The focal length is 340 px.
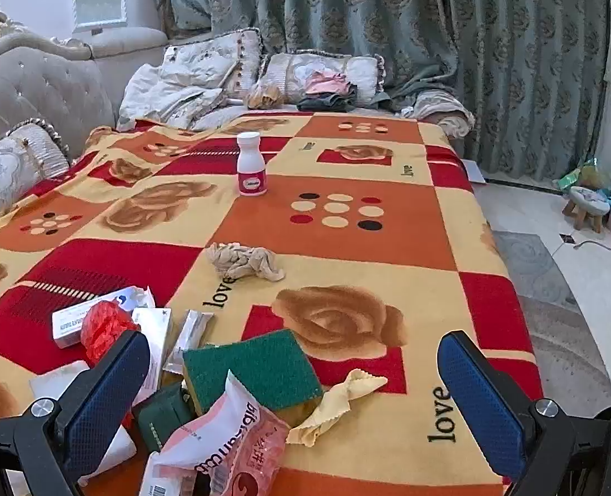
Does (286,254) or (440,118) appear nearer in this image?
(286,254)

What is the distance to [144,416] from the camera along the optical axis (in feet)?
0.73

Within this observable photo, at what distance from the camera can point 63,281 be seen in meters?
0.39

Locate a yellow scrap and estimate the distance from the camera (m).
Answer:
(336, 404), 0.246 m

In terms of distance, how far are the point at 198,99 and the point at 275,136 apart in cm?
95.6

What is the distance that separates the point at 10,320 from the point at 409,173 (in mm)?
730

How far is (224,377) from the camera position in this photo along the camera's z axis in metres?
0.24

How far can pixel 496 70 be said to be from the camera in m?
1.62

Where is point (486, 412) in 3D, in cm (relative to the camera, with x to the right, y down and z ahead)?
(4.9, 4.5, 7.6)

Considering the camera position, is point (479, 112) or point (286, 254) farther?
point (479, 112)

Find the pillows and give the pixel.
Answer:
(219, 65)

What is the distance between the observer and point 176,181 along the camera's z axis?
2.140ft

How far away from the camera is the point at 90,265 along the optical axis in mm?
423

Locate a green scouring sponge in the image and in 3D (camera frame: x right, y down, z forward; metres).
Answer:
(253, 370), at (-0.040, 0.096, 0.254)

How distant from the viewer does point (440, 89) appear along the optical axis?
155.9 centimetres

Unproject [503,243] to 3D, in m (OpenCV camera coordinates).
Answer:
(0.850, -0.012, 1.297)

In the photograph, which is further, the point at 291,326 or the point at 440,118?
the point at 440,118

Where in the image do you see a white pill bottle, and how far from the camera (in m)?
(251,171), 0.565 m

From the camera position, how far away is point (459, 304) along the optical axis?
35.3cm

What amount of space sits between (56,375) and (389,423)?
269 millimetres

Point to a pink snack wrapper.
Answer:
[230,459]

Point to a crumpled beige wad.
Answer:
(244,261)

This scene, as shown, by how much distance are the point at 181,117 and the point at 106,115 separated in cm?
39.3
